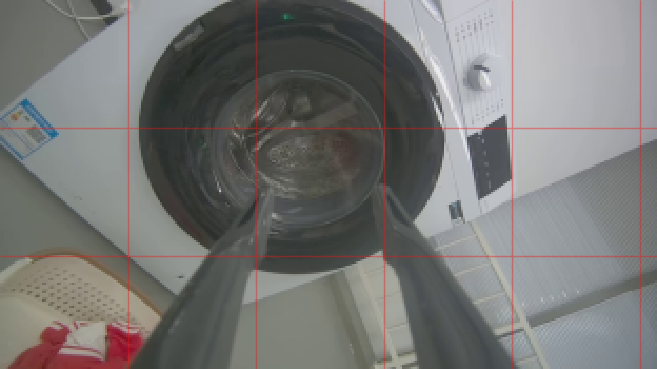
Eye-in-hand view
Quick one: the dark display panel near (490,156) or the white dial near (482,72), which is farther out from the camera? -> Probably the dark display panel.
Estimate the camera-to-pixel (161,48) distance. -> 353 mm.
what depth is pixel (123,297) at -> It's roughly 412 mm from the lens.
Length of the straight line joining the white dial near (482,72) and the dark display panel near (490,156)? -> 177 mm or so.
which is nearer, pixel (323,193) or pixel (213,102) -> Pixel (213,102) sits closer.
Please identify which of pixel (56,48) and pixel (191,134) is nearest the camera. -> That would be pixel (191,134).
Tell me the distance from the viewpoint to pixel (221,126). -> 434 mm, roughly.
